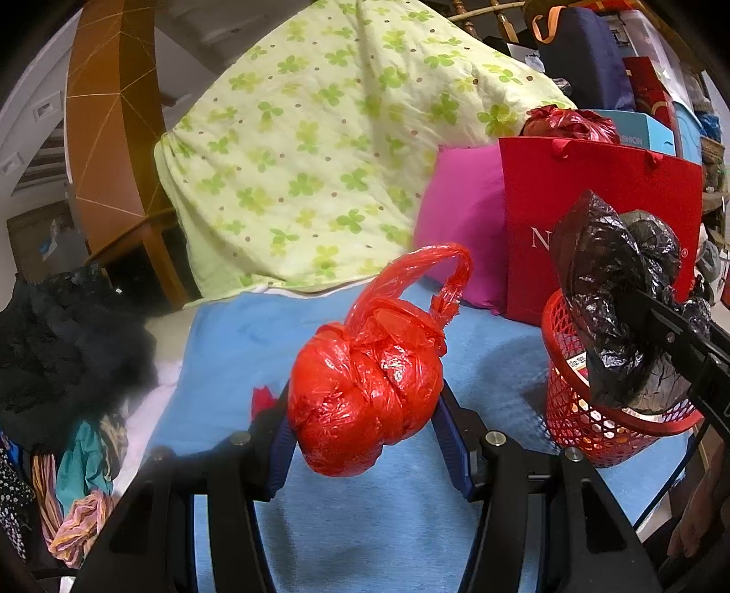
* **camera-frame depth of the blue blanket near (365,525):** 24.4 cm
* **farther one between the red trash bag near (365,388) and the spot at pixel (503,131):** The spot at pixel (503,131)
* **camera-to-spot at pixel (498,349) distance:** 43.3 cm
